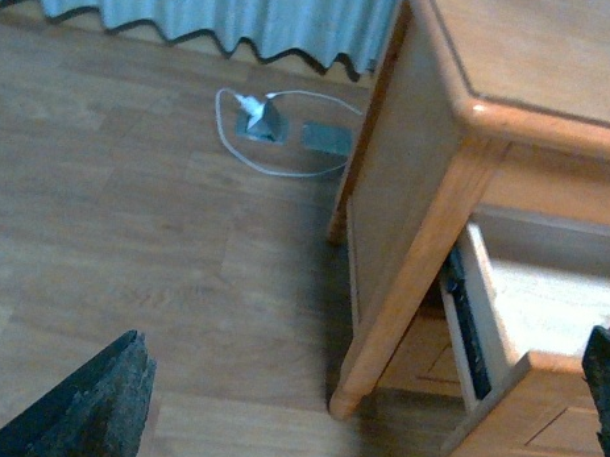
pixel (x=116, y=372) z-depth: 0.09 meters.
more distant of pixel (x=133, y=15) / pixel (x=471, y=194): Pixel (x=133, y=15).
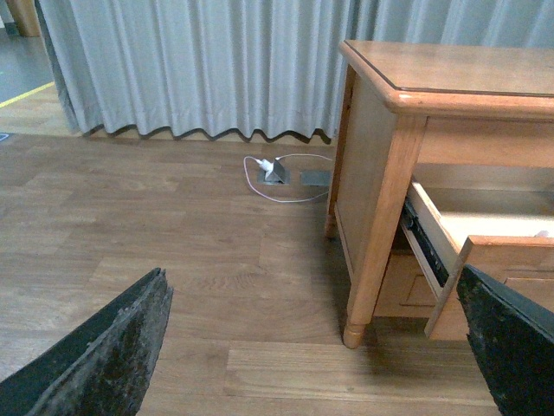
pixel (x=381, y=207) z-depth: 0.48 meters.
more distant of pixel (x=223, y=276) / pixel (x=101, y=120): Pixel (x=101, y=120).
